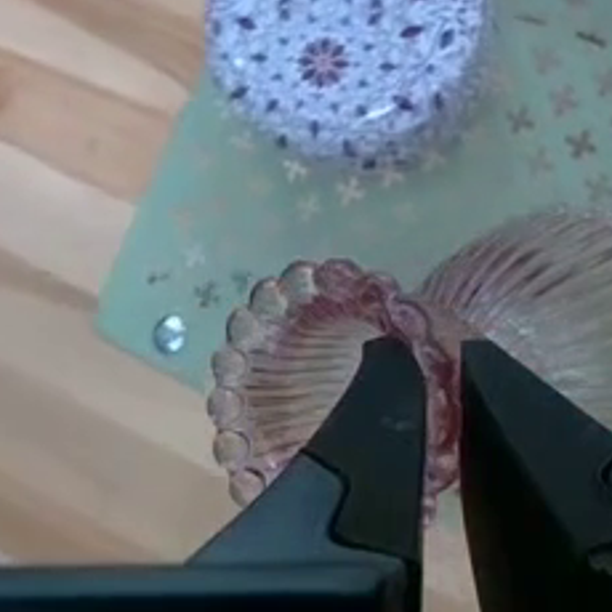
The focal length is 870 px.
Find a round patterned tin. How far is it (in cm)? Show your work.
Position in the image: (349, 19)
Endpoints: (210, 7), (488, 32)
Apparent span = √((488 − 210)² + (32 − 7)²) = 279 px
True span ≈ 6.0 cm
Depth = focal length × true span / apparent span = 870 × 6.0 / 279 = 18.7 cm
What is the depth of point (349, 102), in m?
0.18
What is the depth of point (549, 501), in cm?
6.8
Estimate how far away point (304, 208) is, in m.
0.22
